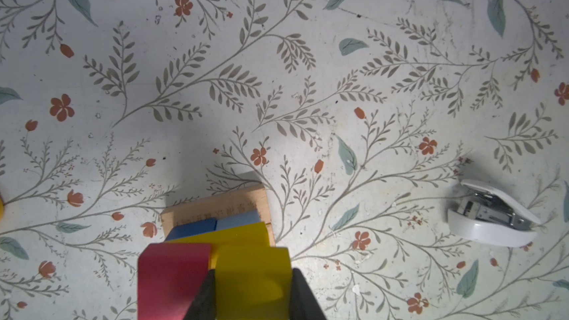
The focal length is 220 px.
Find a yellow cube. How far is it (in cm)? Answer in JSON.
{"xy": [253, 271], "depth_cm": 8.7}
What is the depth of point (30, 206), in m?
0.16
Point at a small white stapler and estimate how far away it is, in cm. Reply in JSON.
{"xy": [490, 219], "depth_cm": 17.0}
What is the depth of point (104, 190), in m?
0.16
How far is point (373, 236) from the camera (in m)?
0.18
